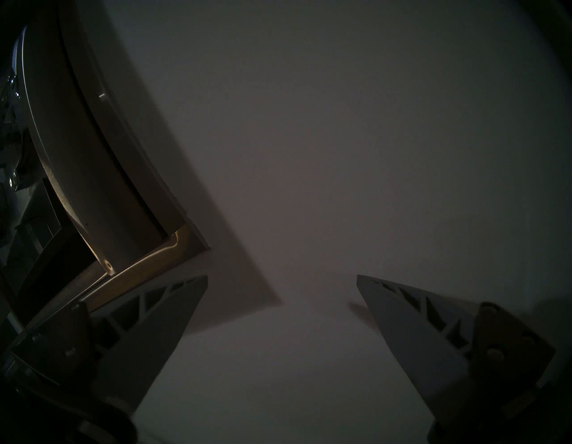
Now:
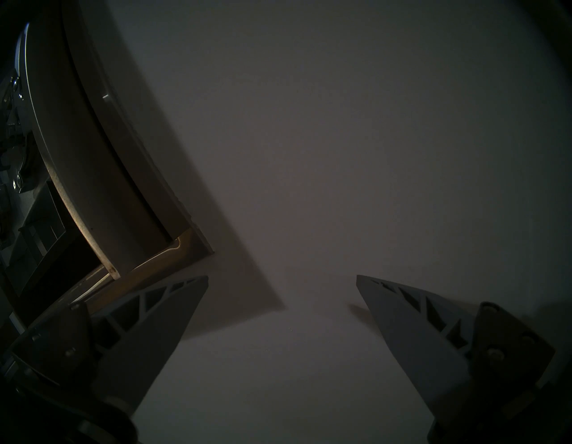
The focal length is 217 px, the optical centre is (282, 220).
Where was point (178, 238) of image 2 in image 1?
[175, 234]
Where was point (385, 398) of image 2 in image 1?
[384, 395]
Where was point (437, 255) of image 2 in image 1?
[434, 251]
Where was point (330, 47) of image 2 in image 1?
[324, 41]
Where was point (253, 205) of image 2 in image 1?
[248, 201]
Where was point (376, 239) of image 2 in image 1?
[372, 235]
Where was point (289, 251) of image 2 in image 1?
[284, 247]
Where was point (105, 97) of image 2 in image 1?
[101, 96]
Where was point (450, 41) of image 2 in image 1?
[444, 34]
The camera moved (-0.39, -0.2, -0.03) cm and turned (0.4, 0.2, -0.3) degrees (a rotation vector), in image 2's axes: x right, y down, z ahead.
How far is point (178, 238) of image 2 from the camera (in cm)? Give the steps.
Match in image 1: (175, 234)
Lens distortion: small
With the camera's turn undone = (175, 234) rotated by (-0.4, -0.2, 0.3) degrees = (174, 235)
Disparity in x = 174 - 178 = -4 px, too small to triangulate
Depth by eye ≈ 16.7 cm
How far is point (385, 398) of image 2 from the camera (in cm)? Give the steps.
Match in image 1: (384, 395)
Lens distortion: too large to triangulate
Depth by eye ≈ 22.0 cm
